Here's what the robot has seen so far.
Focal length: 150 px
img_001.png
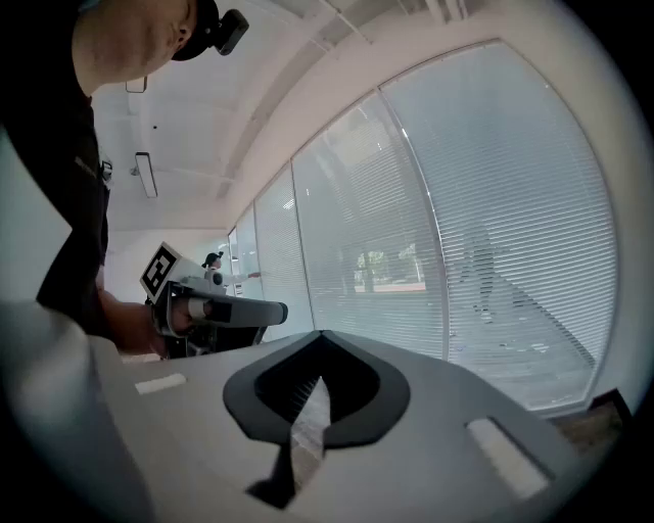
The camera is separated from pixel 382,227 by 0.92 m.
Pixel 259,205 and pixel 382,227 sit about 1.77 m from each other.
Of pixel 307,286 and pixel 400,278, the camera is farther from pixel 307,286.
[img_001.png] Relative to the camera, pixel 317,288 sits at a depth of 1.37 m.
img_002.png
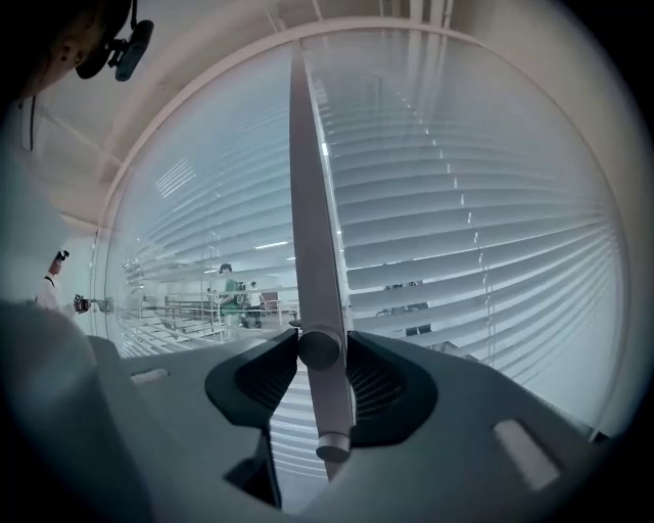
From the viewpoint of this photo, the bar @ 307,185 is 0.12 m away.
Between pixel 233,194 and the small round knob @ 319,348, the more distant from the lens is pixel 233,194.
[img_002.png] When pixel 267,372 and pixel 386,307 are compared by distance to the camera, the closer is pixel 267,372.
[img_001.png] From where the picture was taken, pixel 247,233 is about 2.36 m away.
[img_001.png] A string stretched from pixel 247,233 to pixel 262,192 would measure 0.76 m.
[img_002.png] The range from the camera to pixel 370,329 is 0.13 m.
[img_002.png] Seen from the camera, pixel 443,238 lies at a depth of 0.13 m.
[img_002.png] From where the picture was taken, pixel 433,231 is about 0.13 m away.
